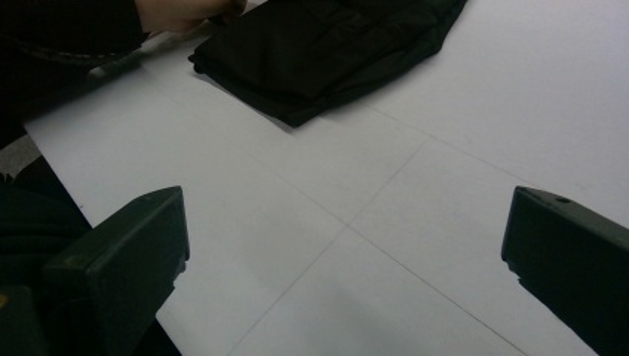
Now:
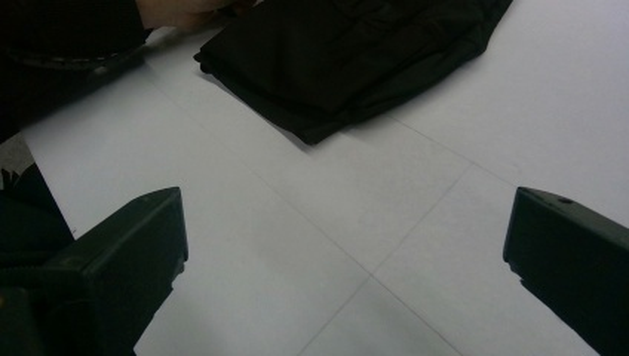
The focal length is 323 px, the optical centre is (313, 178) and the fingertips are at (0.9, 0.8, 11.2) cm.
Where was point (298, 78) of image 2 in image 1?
[282, 73]
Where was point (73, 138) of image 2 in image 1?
[77, 130]
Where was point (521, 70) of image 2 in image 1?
[470, 64]
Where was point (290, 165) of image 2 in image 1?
[275, 144]
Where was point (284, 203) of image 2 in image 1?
[271, 174]
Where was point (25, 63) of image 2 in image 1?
[34, 55]
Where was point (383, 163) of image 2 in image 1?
[356, 139]
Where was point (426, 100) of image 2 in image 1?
[392, 89]
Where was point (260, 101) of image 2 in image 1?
[248, 94]
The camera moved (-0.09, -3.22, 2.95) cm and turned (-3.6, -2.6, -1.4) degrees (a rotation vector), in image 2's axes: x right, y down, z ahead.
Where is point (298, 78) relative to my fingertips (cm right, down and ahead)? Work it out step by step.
Same point in image 1: (282, 73)
Lens distortion: small
With the camera's turn undone = (282, 73) rotated by (3.6, 2.6, 1.4) degrees = (299, 50)
Shift in y = 50 - 78 = -28 px
Pixels from centre = 50 - 178 = -128 px
Depth = (focal length * move down - pixels from centre * move ahead) / shift = (323 * (-3.22) - (-128) * 2.95) / (-28) = (-1040.06 - (-377.6)) / (-28) = -662.46 / (-28) = 23.7 cm
Right of the camera = (x - centre x) * depth / focal length = (298 - 313) * 23.7 / 323 = -1.1 cm
Down from the camera = (y - centre y) * depth / focal length = (78 - 178) * 23.7 / 323 = -7.3 cm
From the fingertips = (right, down, depth) - fingertips = (-1.1, -7.3, 23.7) - (0.9, 0.8, 11.2) = (-2.0, -8.1, 12.5) cm
Would closing now pinch that exact spot? no
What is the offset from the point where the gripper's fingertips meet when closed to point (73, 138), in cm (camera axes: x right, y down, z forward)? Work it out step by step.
Same point in image 1: (77, 130)
Lens distortion: small
With the camera's turn undone = (77, 130) rotated by (3.6, 2.6, 1.4) degrees = (98, 105)
Shift in y = 105 - 138 = -33 px
Pixels from centre = 105 - 178 = -73 px
Depth = (focal length * move down - pixels from centre * move ahead) / shift = (323 * (-3.22) - (-73) * 2.95) / (-33) = (-1040.06 - (-215.35)) / (-33) = -824.71 / (-33) = 25.0 cm
Right of the camera ≈ -18.8 cm
Down from the camera ≈ -3.1 cm
From the fingertips = (right, down, depth) - fingertips = (-18.8, -3.1, 25.0) - (0.9, 0.8, 11.2) = (-19.7, -3.9, 13.8) cm
Would closing now pinch that exact spot? no
